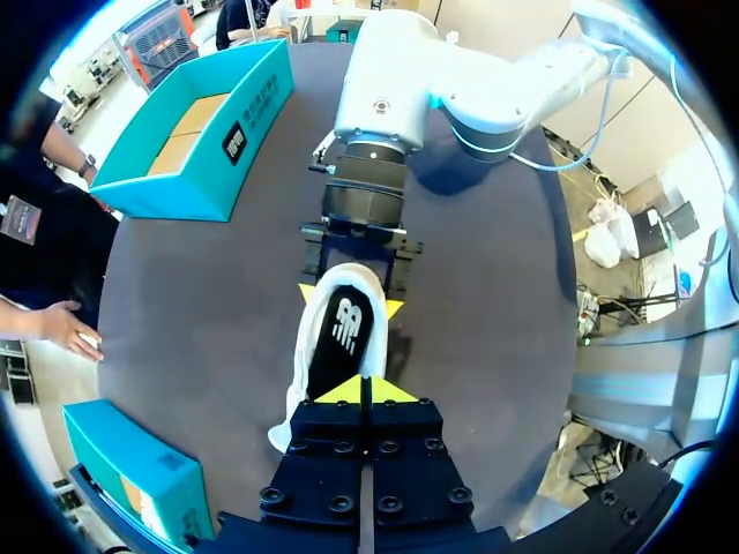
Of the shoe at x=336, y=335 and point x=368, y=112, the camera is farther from the shoe at x=336, y=335.
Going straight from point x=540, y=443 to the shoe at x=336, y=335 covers 43cm.
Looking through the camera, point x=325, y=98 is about 40cm away.
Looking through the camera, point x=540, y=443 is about 29cm away.
